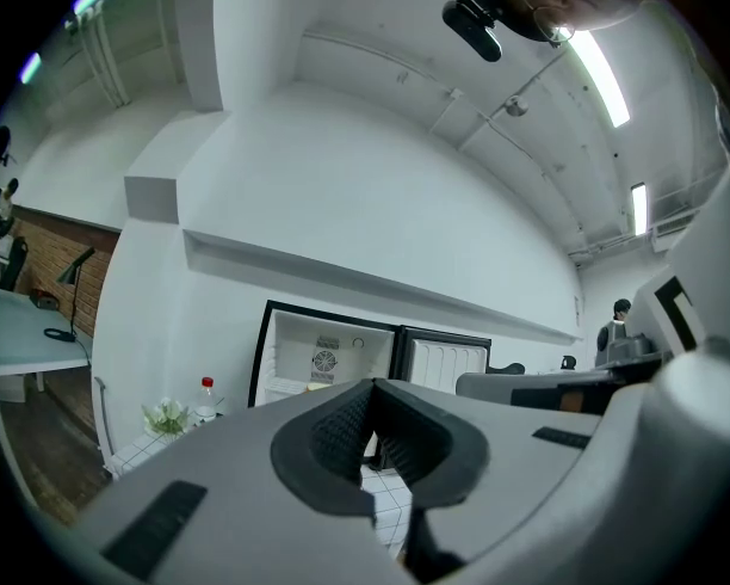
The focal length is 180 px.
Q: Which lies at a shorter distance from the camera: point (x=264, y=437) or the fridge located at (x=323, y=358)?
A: point (x=264, y=437)
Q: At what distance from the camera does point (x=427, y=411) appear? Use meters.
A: 0.067 meters
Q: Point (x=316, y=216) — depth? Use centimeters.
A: 79.1 centimeters
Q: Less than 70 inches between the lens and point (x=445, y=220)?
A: yes
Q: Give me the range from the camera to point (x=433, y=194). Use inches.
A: 43.0 inches
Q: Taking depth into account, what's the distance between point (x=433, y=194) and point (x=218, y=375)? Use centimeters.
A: 160.7 centimeters
